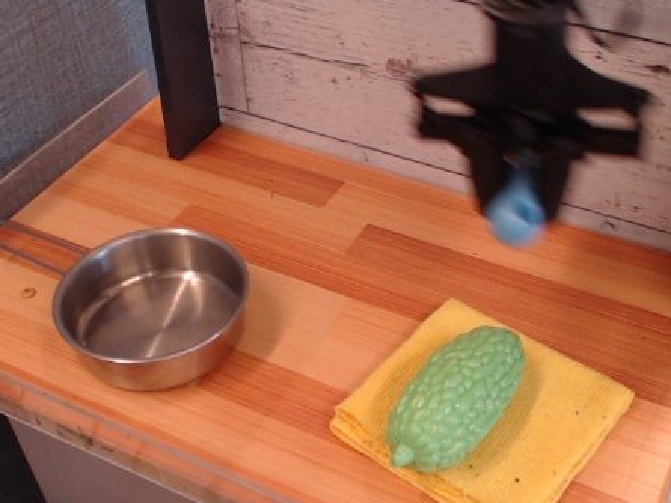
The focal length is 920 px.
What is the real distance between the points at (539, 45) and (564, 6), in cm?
1.9
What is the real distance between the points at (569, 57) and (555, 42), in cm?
4.7
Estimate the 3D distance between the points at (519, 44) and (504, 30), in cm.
0.8
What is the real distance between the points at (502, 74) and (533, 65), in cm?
1.4
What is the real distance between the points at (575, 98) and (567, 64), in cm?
2.6
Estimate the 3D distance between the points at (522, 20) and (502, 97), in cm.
4.4
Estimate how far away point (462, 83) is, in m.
0.407
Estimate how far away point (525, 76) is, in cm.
38.2
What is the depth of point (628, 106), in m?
0.385
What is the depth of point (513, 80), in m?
0.386
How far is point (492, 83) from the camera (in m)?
0.391
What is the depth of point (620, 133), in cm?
40.1
